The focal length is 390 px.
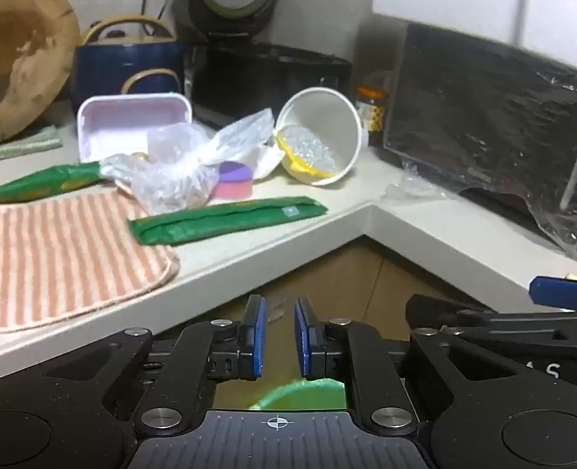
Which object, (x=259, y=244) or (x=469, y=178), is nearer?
(x=259, y=244)

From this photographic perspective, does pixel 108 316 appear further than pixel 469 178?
No

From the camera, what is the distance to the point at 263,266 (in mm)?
473

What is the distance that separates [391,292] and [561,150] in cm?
36.5

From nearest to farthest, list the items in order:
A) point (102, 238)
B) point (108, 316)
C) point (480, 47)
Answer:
point (108, 316)
point (102, 238)
point (480, 47)

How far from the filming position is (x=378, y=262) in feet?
2.08

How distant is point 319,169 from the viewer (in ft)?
1.99

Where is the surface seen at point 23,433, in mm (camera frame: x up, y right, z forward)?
(-35, -44, 49)

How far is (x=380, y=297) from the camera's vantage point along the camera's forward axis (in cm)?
65.5

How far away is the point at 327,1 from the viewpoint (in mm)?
854

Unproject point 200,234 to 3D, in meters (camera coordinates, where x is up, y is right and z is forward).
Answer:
(-0.001, -0.103, 0.450)

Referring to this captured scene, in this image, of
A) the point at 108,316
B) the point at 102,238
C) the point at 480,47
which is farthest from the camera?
the point at 480,47

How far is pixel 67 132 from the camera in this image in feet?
2.28

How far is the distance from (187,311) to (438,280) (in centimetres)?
37.1

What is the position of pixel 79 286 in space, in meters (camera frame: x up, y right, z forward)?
(-0.054, -0.207, 0.349)

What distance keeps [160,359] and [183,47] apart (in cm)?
71.6

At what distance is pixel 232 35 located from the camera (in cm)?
84.8

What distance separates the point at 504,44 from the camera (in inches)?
18.93

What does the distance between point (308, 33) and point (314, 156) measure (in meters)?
0.50

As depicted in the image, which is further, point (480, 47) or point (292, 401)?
point (292, 401)

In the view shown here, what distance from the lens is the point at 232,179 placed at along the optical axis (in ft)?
1.77

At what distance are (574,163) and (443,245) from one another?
0.26 m

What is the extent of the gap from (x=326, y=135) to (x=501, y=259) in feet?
1.14
